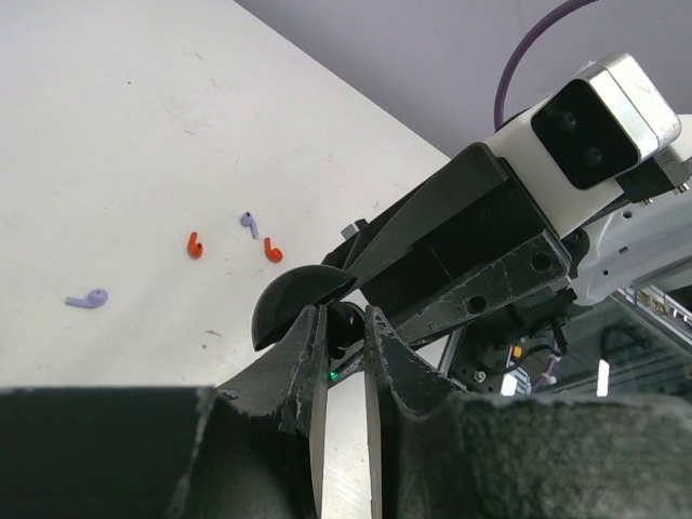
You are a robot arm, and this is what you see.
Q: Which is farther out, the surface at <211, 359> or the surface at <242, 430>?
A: the surface at <211, 359>
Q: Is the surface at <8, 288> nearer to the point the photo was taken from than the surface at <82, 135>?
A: yep
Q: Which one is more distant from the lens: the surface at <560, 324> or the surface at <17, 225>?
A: the surface at <560, 324>
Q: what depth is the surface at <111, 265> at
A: 0.409m
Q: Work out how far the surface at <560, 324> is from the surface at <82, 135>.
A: 0.566m
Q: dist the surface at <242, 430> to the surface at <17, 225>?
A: 0.459m
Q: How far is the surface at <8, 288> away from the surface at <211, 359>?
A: 0.183m
